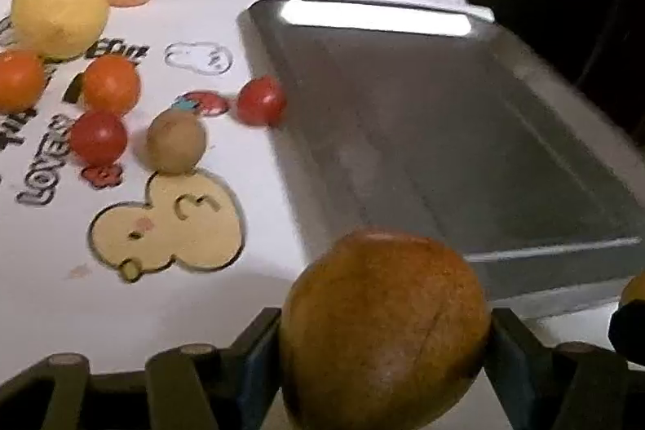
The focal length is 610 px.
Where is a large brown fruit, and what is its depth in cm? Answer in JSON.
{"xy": [385, 345], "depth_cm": 11.7}
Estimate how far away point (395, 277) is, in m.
0.127
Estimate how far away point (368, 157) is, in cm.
29.7
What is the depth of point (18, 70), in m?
0.239
